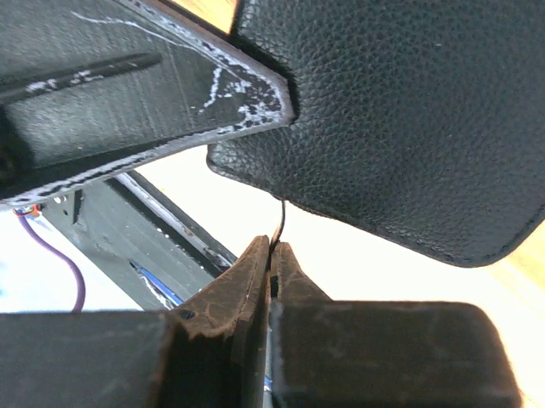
From where the picture was taken, the surface at (314, 236) is about 0.21 m away.
Of the surface at (539, 133) and the surface at (517, 361), the more distant from the viewpoint is the surface at (517, 361).
In this image, the depth of the surface at (450, 226) is roughly 0.11 m.
